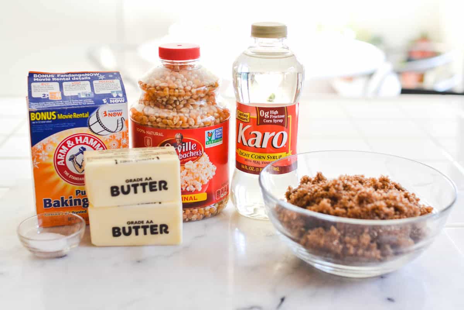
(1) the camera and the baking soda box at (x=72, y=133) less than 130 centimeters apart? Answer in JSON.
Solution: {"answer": true}
